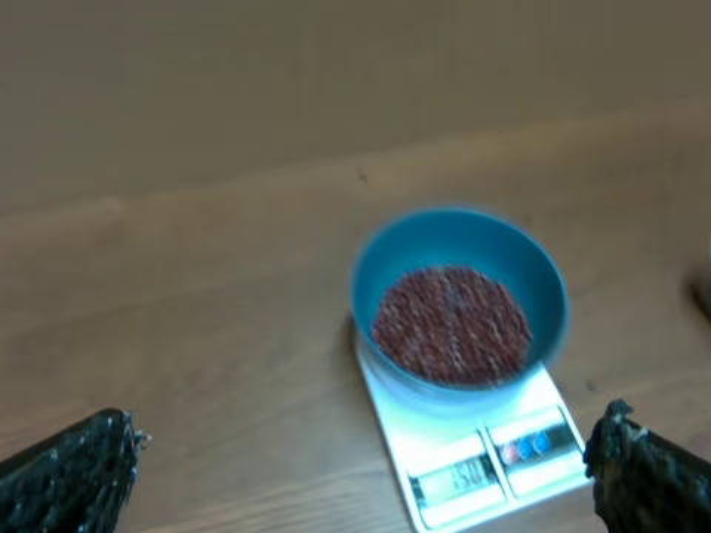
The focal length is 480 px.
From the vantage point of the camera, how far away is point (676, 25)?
0.592 meters

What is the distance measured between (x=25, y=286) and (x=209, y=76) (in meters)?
0.289

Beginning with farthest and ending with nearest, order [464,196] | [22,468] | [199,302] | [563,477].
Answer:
[464,196]
[199,302]
[563,477]
[22,468]

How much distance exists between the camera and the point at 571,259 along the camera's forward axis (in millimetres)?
515

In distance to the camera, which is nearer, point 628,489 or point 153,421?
point 628,489

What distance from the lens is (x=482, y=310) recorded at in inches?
16.51

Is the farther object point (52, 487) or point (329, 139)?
point (329, 139)

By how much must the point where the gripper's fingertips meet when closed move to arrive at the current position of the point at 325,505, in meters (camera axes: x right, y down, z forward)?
(-0.026, 0.156, 0.285)

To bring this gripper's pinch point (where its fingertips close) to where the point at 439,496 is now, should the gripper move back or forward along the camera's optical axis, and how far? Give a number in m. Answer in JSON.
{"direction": "forward", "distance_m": 0.272}

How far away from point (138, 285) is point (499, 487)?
0.394 m

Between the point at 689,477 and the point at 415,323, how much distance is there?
0.344 m

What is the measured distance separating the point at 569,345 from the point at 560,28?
0.372 m

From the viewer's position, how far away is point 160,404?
429 mm

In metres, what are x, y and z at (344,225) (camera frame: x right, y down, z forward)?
(-0.012, -0.046, 0.547)

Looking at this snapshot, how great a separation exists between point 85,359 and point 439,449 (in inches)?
13.16

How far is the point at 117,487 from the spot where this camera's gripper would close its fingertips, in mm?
48

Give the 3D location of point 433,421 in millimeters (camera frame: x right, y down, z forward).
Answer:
(64, 127, 393)

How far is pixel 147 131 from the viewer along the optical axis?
1.743 ft

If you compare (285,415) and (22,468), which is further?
(285,415)

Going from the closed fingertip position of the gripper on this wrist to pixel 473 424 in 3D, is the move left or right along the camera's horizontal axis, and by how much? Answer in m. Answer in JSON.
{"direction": "right", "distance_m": 0.095}

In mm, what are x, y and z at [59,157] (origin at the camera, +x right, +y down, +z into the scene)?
(-323, -119, 532)

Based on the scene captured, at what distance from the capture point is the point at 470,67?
0.569 meters

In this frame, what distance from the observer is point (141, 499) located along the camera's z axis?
38.4 centimetres

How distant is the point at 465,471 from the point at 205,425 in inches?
8.75

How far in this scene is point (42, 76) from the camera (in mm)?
459

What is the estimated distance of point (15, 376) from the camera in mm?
446

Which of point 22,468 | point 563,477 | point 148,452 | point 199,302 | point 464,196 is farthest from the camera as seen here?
point 464,196
